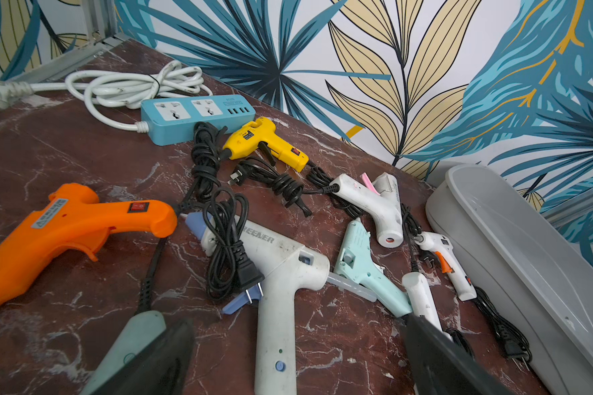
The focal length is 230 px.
Prompt: Does `assert z(the orange gun at pixel (75, 223)) >= z(the white glue gun at pixel (435, 243))` pass, with z the distance along the camera's optical axis?
Response: no

Prompt: Viewed from the camera, which direction does the orange gun at pixel (75, 223) move if it trades places with the white glue gun at pixel (435, 243): right or left?
Response: right

Prompt: If you cut the photo vertically between the orange gun at pixel (75, 223) and the big off-white glue gun at pixel (294, 268), would the big off-white glue gun at pixel (294, 268) be on the right-hand piece?
Response: yes

Prompt: Imagine looking back at the camera from the far side of the scene. Would the white glue gun at pixel (435, 243) be on your right or left compared to the big off-white glue gun at pixel (294, 268)?
Response: left

Prompt: Would a camera move just long enough to touch the big off-white glue gun at pixel (294, 268) be too short to touch the white glue gun at pixel (435, 243)?
Response: yes

